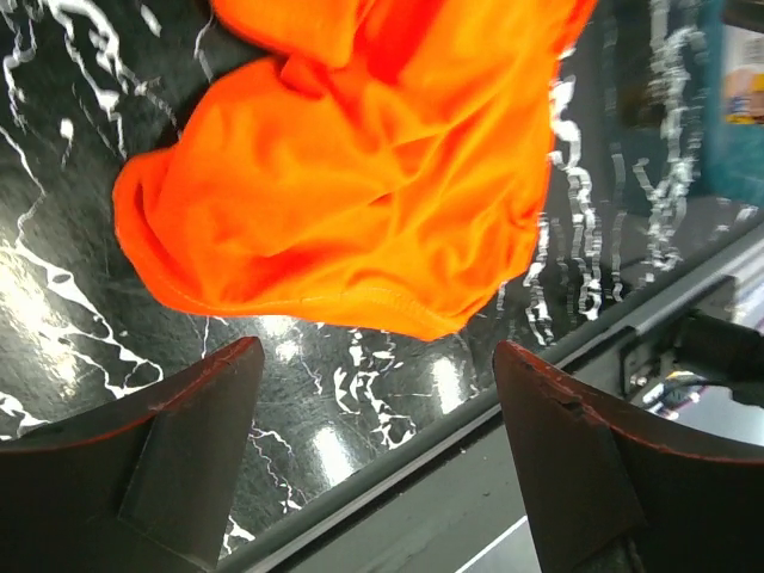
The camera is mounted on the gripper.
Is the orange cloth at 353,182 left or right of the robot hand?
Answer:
left
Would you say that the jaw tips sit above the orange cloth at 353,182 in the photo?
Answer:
no
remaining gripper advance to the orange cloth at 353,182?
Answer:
about 10.9 cm
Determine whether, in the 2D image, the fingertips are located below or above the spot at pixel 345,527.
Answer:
above
